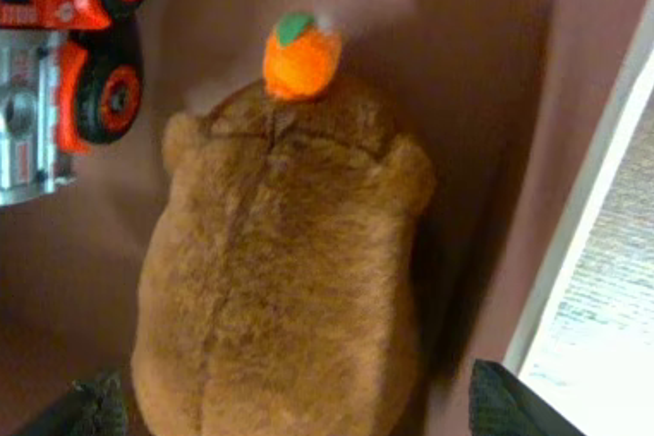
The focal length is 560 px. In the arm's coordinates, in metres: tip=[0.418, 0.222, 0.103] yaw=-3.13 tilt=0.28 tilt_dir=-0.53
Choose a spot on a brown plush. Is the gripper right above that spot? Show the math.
Brown plush: pixel (277, 354)
Where the gripper would land: (321, 295)
Error right in the picture ≈ -0.009 m
Error up in the picture ≈ -0.013 m
Picture right, in the arm's axes = (cos(yaw), sin(yaw)) = (cos(-3.13), sin(-3.13)) = (-1.000, -0.012)
Picture up, in the arm's axes = (-sin(yaw), cos(yaw)) = (0.012, -1.000)
Move = error right × picture right + error up × picture up = -0.009 × (-1.000, -0.012) + (-0.013) × (0.012, -1.000) = (0.009, 0.013) m
Goal = tip + move = (0.418, 0.222) + (0.009, 0.013) = (0.427, 0.235) m
Distance to move = √(0.009² + 0.013²) = 0.016 m
Lined up (within 0.02 m)? 0.016 < 0.02, so yes
